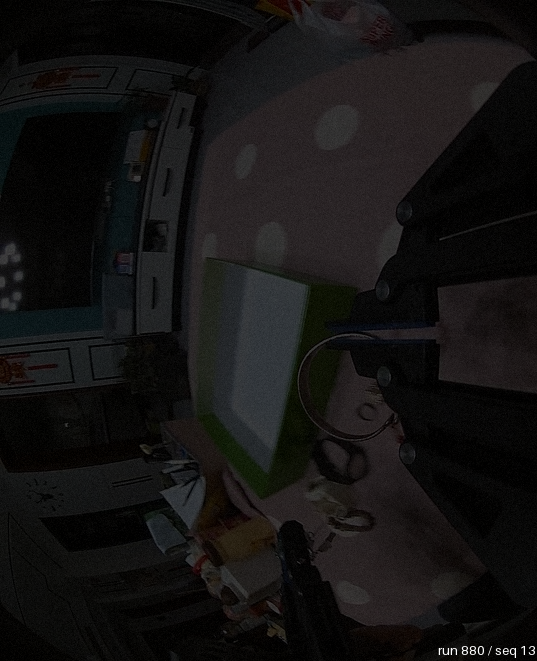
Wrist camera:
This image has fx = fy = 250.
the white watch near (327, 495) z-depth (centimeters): 24.5
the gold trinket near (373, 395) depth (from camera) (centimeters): 22.1
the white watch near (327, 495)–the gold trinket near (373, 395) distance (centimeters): 13.3
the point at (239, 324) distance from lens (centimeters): 41.4
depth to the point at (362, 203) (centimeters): 22.2
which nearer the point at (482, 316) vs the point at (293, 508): point at (482, 316)
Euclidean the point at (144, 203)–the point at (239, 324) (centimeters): 161.8
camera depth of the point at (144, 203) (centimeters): 146.8
